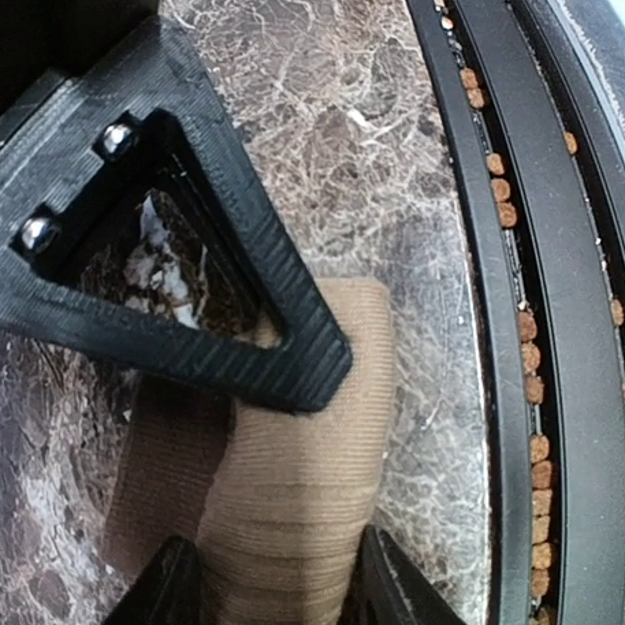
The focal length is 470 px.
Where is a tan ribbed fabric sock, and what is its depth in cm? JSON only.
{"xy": [289, 502], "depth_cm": 8.6}
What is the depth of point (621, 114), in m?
0.116
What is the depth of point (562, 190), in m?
0.119
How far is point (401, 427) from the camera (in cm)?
11.3
